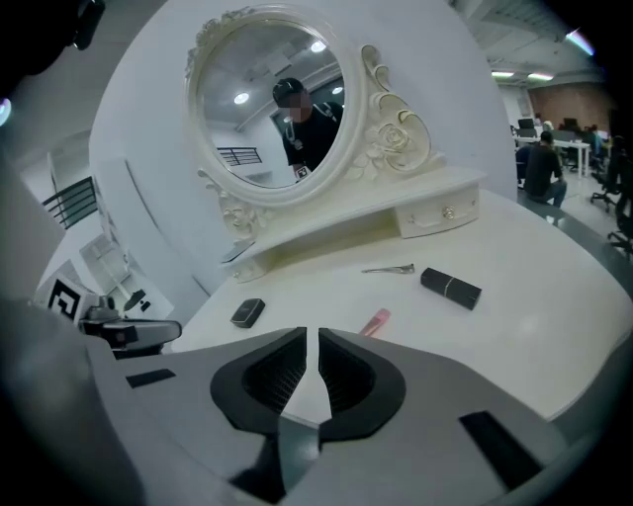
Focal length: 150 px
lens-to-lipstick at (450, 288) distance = 130 mm
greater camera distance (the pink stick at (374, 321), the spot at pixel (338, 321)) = the spot at pixel (338, 321)
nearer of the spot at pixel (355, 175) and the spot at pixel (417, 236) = the spot at pixel (417, 236)
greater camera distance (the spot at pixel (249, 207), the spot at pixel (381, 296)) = the spot at pixel (249, 207)
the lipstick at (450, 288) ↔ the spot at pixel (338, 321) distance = 145 mm
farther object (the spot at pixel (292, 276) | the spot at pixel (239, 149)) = the spot at pixel (239, 149)
